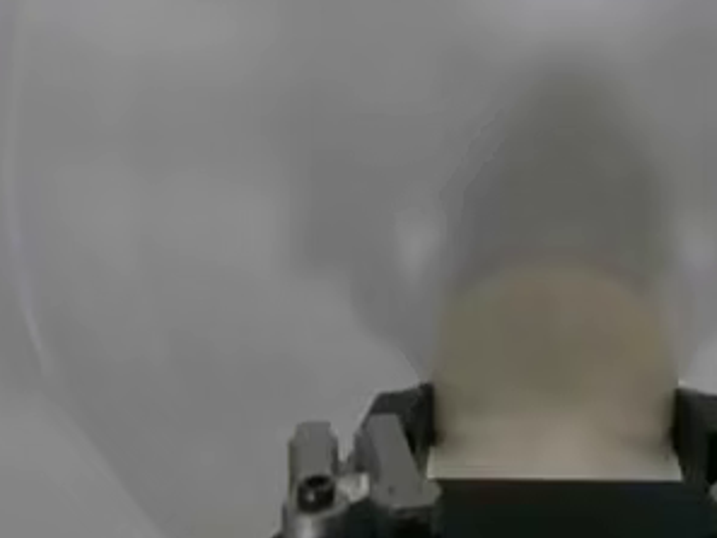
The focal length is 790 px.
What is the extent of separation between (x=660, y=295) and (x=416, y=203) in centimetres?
8.2

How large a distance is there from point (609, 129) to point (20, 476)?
215mm

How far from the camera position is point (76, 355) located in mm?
256

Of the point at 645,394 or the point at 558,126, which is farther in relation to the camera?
the point at 558,126

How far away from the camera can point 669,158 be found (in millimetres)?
235

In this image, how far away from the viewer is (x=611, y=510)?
15.4 centimetres

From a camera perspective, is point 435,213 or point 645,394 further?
point 435,213

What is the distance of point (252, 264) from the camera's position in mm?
258

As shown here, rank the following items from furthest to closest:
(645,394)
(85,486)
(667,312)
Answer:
(85,486), (667,312), (645,394)

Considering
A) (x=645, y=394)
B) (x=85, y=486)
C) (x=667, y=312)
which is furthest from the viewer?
(x=85, y=486)

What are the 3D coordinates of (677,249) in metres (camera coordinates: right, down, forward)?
(0.100, -0.006, 0.236)

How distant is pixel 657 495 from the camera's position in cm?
15.6

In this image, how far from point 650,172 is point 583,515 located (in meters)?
0.12

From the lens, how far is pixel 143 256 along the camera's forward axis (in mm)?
258

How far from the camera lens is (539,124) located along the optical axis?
0.793 feet

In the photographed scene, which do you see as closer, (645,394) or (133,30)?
(645,394)

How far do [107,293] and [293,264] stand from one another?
0.180ft

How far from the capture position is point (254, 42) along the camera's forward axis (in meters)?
0.25

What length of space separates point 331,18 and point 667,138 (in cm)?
11.2

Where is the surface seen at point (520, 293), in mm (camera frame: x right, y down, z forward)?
(47, 7, 226)

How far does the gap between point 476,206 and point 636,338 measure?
0.06 meters

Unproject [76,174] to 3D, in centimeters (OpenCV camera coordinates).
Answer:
(-8.2, -2.9, 25.4)

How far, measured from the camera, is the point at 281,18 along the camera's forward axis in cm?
25.1
